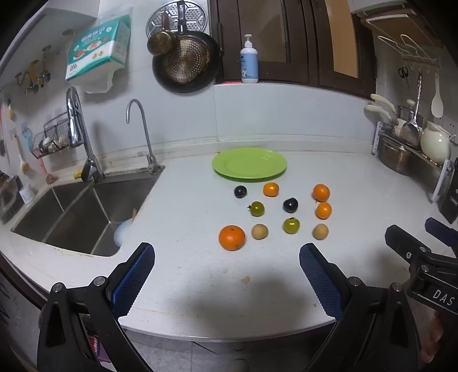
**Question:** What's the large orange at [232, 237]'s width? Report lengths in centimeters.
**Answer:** about 4.2 centimeters

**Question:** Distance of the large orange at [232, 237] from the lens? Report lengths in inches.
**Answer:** about 10.2 inches

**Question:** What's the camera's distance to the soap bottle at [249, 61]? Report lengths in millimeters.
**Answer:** about 460 millimeters

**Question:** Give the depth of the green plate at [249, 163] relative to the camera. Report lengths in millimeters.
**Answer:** about 528 millimeters

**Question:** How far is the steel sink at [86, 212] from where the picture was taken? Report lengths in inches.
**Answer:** about 20.2 inches

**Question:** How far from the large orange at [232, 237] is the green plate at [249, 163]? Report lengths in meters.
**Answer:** about 0.319 meters

